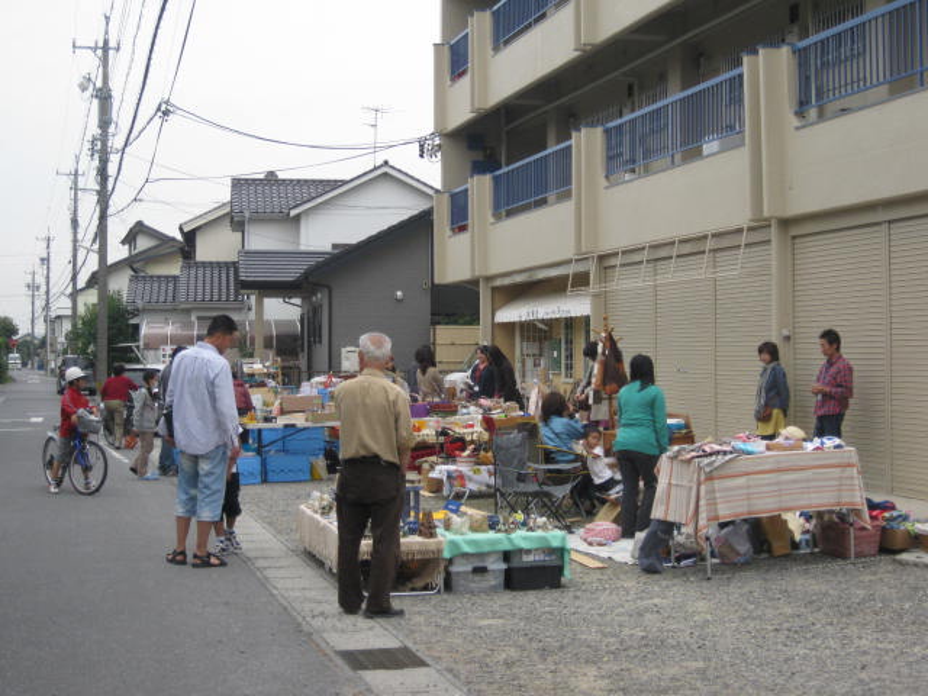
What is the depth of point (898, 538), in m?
9.852
